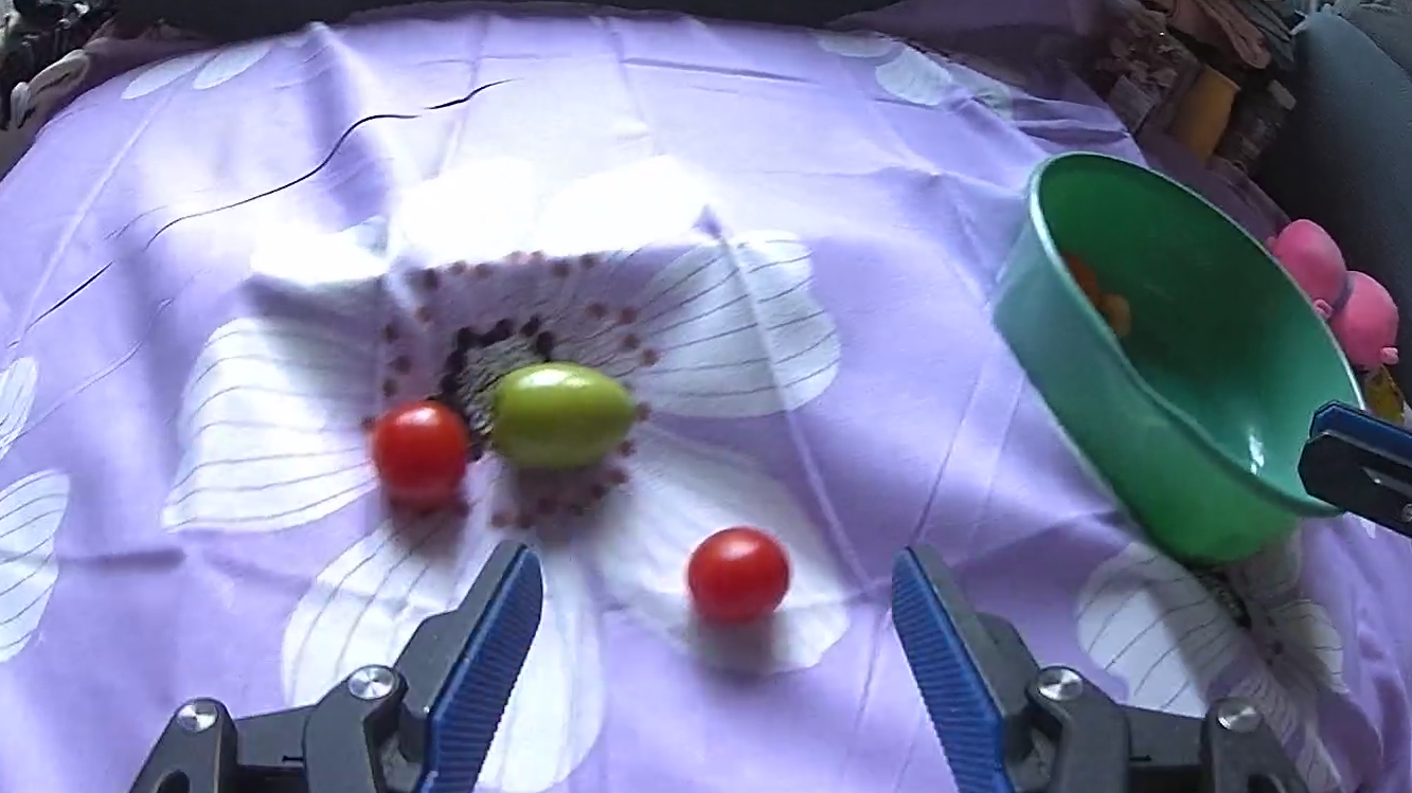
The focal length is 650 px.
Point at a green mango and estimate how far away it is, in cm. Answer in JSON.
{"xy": [560, 416], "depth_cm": 18.4}
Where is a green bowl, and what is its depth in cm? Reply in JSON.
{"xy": [1201, 464], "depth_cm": 16.0}
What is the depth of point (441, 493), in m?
0.176
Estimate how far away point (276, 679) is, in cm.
12.3
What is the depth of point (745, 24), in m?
0.458
